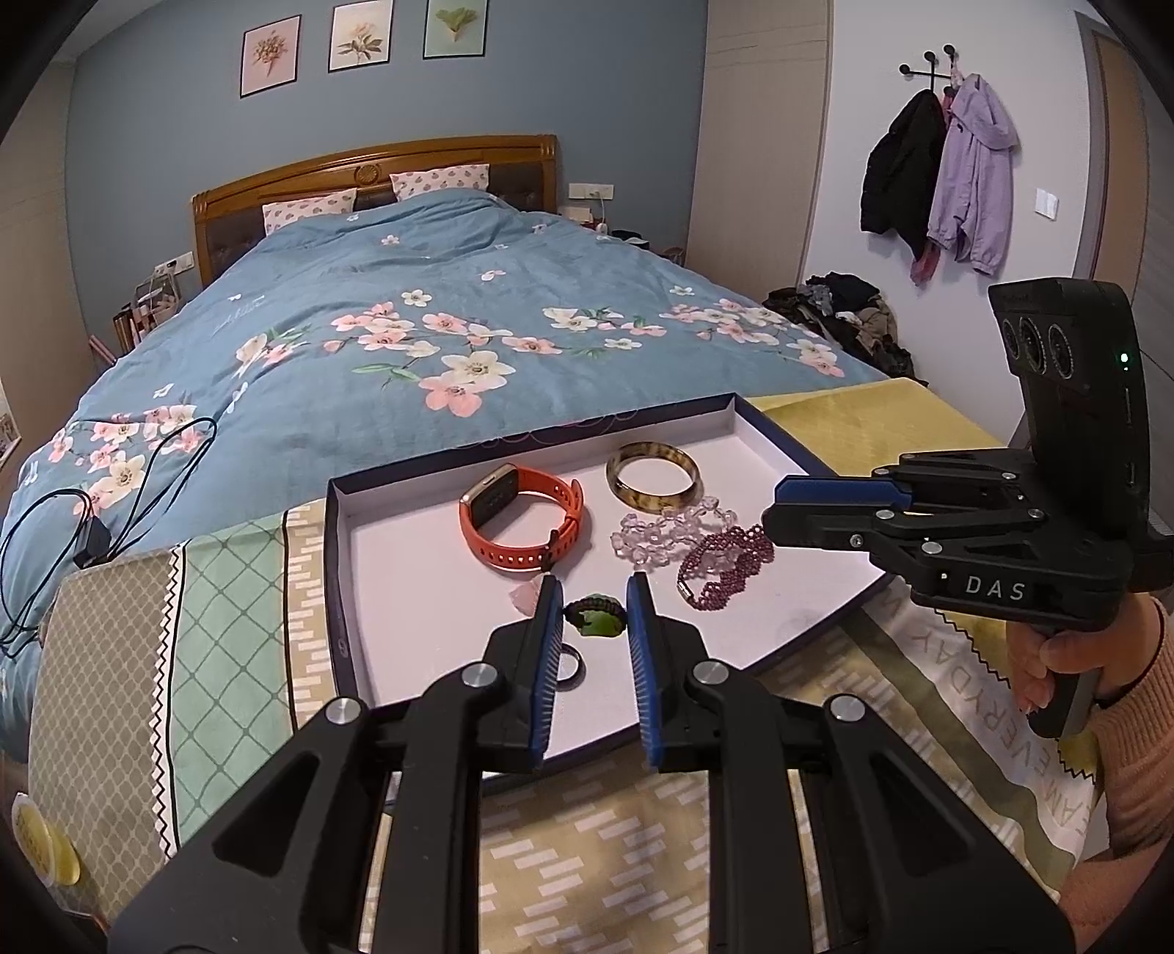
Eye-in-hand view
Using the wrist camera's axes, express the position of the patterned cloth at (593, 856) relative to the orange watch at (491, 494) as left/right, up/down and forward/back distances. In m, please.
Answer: Right: 0.057 metres, down: 0.131 metres and back: 0.126 metres.
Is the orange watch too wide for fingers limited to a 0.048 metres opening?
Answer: Yes.
